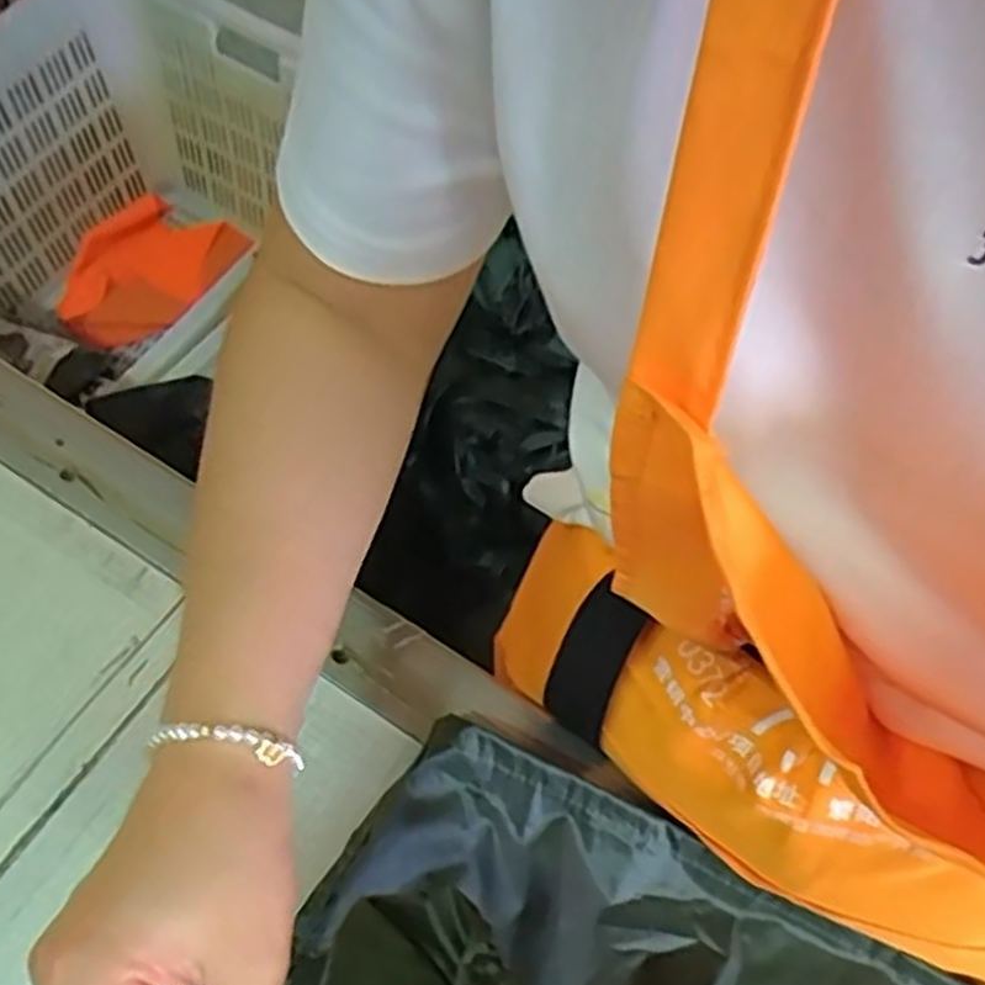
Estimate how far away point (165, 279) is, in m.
1.605
